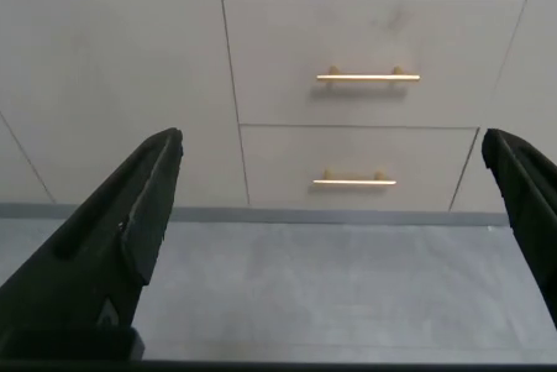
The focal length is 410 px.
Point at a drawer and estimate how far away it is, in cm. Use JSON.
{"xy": [437, 36], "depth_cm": 59.6}
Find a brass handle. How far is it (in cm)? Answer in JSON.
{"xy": [330, 77], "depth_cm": 63.3}
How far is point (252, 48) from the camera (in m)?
0.610
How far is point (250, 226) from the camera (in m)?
0.880
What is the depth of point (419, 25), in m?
0.584
